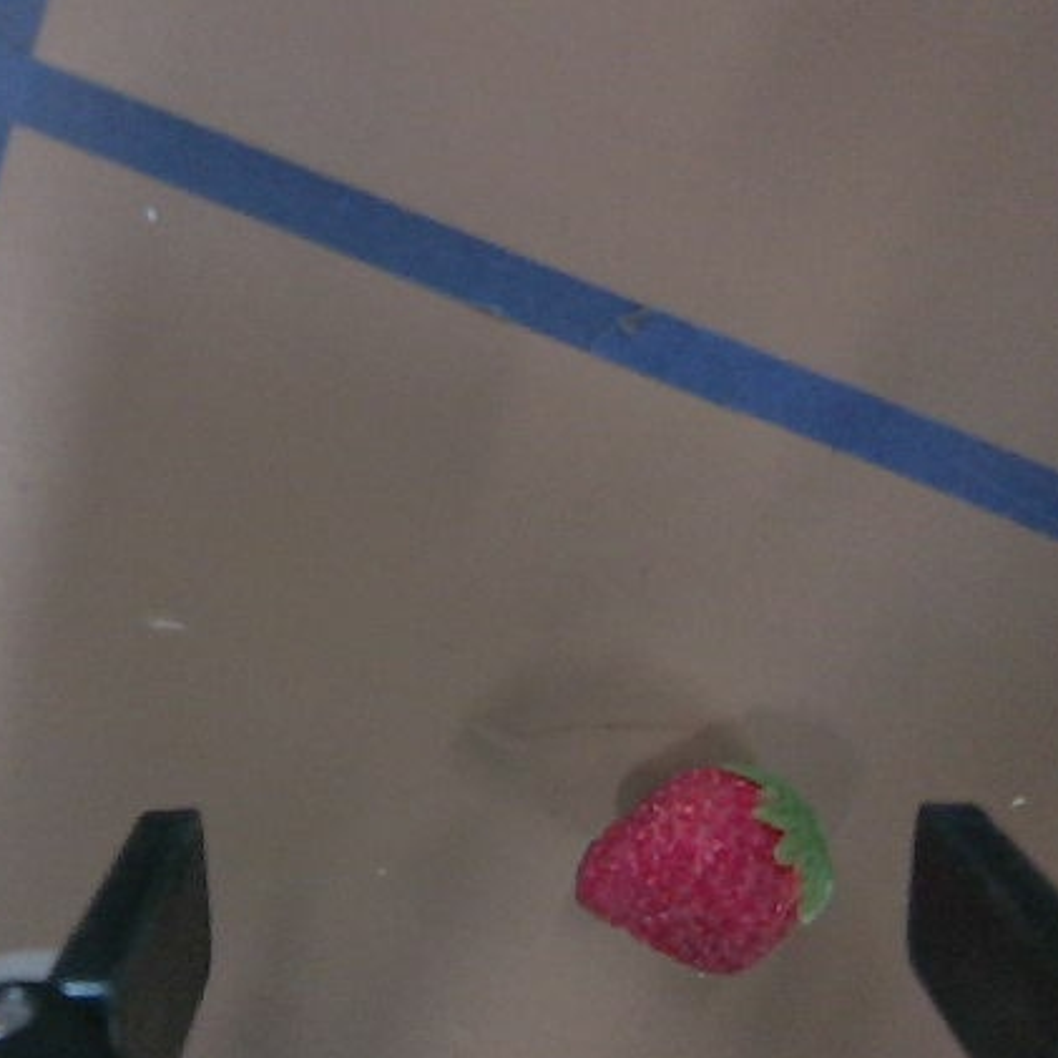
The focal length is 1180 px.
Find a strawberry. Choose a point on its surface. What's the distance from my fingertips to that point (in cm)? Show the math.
Where the fingertips would meet: at (555, 839), depth ≈ 15.9 cm
Strawberry: at (709, 873), depth ≈ 18.3 cm
Ahead = object depth - fingertip depth = 18.3 - 15.9 = 2.4 cm
Right of the fingertips ≈ 2.6 cm
Down from the fingertips ≈ 1.1 cm
Distance = sqrt(ahead^2 + right^2 + down^2) = sqrt(2.4^2 + 2.6^2 + 1.1^2) = 3.7 cm
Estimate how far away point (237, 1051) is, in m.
0.225
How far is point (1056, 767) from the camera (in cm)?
20.1
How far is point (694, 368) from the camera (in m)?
0.179
